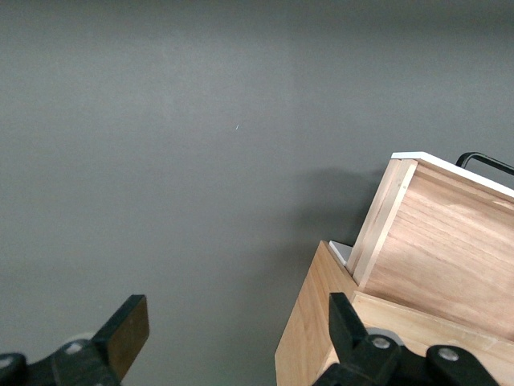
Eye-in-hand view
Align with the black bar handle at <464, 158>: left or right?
Right, judging by the image.
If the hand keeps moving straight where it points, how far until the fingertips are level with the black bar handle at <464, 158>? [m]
0.261 meters more.
